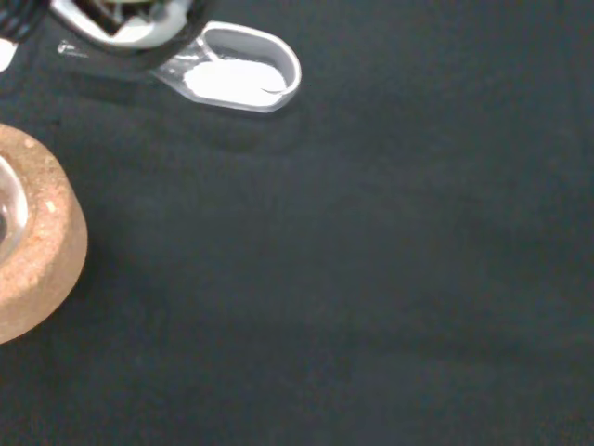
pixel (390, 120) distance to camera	27.4 cm
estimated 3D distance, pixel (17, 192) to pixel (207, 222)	7.2 cm
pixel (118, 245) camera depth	22.7 cm
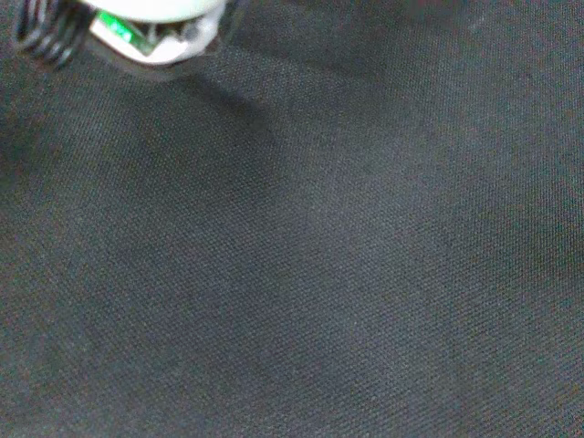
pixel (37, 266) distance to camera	11.0 cm
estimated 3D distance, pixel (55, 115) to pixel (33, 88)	0.9 cm
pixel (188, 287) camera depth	11.3 cm
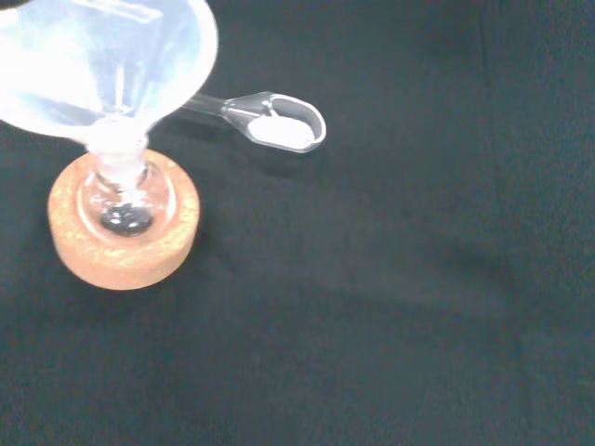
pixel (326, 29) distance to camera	46.6 cm
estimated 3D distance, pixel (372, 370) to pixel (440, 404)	4.6 cm
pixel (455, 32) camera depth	51.0 cm
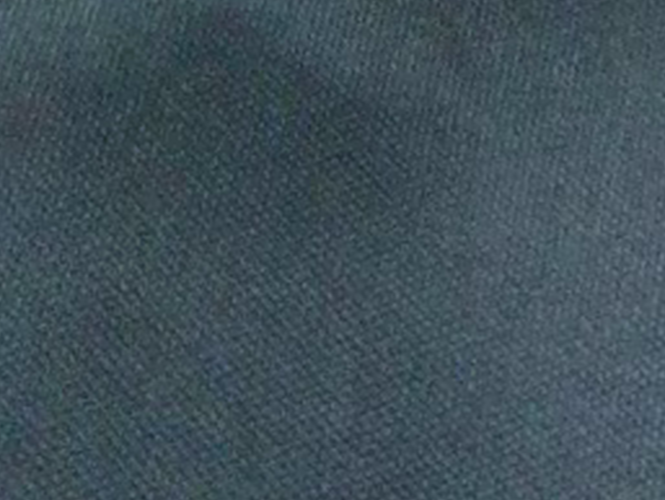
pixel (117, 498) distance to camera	12.2 cm
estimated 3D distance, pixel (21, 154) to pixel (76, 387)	2.1 cm
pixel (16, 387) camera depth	12.5 cm
